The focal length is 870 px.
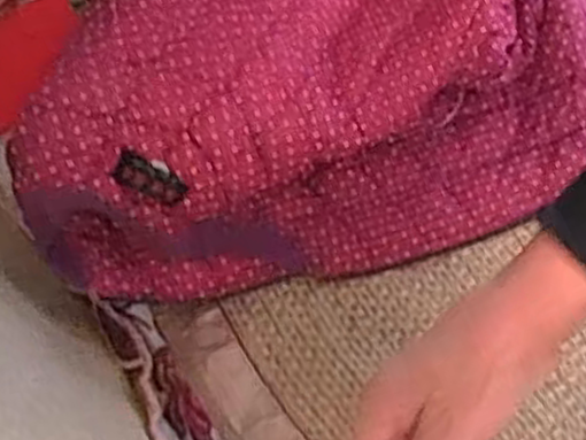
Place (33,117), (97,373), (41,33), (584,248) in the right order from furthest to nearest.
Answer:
(41,33) > (97,373) > (33,117) > (584,248)

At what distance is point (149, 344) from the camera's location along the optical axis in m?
0.74

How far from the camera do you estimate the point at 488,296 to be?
41.1 centimetres

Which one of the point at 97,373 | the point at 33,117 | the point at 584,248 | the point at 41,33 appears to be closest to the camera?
the point at 584,248

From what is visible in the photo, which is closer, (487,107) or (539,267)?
(539,267)

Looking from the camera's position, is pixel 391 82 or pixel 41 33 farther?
pixel 41 33

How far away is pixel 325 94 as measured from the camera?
0.68 meters

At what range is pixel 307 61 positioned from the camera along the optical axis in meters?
0.69

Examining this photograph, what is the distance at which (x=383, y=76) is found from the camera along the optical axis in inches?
27.20

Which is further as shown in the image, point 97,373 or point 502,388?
point 97,373

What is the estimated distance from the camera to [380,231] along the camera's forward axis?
734 mm

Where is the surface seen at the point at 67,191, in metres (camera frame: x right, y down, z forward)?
(-0.159, -0.022, 0.652)

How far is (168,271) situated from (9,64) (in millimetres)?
276

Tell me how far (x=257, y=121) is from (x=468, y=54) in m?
0.18

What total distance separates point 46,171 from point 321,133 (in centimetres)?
20.0

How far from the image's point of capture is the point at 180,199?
662mm

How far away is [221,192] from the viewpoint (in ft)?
2.19

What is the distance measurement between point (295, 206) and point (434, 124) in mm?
139

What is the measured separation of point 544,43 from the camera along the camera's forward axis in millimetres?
733

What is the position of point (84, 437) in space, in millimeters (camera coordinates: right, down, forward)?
(-132, 139, 607)

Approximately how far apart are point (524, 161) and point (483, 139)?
4.1 cm

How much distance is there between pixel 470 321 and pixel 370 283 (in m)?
0.31

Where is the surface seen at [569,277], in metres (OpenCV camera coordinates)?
(0.130, 0.027, 0.399)
